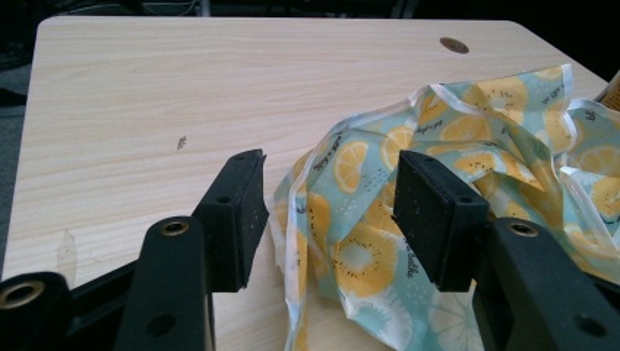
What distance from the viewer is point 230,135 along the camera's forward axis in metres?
0.28

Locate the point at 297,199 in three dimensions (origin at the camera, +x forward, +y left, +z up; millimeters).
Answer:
(186, 7, -14)

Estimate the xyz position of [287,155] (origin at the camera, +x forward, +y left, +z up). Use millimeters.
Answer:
(283, 20, 18)

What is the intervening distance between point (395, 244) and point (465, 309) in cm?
4.8

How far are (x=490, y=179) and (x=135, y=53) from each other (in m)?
0.35

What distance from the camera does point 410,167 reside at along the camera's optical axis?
0.332 ft

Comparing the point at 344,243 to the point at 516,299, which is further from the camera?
the point at 344,243

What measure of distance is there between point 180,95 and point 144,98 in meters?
0.03

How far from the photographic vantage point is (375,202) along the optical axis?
0.661 feet

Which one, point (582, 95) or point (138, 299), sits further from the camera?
point (582, 95)

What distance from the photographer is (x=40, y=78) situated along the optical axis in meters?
0.28

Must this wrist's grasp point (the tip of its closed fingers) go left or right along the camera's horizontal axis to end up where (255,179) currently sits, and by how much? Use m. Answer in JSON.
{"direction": "left", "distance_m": 0.026}

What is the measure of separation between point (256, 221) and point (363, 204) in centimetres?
9.6

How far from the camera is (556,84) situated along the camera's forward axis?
216 millimetres

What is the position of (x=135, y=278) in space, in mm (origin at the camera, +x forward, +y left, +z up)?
(58, 32, -19)

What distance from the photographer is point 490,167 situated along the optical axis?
0.712 feet

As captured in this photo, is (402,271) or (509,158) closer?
(402,271)

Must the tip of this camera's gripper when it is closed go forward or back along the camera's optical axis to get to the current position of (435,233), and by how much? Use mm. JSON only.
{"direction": "back", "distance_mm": 25}

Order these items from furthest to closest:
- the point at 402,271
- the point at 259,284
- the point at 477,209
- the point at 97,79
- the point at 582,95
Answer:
the point at 582,95 > the point at 97,79 > the point at 259,284 > the point at 402,271 > the point at 477,209

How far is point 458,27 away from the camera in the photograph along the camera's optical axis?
0.57 meters

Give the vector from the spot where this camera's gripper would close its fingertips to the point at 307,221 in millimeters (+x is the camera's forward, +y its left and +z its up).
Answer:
(79, 11, -25)

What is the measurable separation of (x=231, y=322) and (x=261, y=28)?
36.3 centimetres

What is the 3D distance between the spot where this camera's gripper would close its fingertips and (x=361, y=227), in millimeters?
89

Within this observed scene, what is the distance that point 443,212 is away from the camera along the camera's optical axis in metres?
0.08

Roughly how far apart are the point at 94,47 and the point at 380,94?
1.025 ft

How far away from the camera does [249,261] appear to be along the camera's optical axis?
8.9cm

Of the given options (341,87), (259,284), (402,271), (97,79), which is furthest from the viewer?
(341,87)
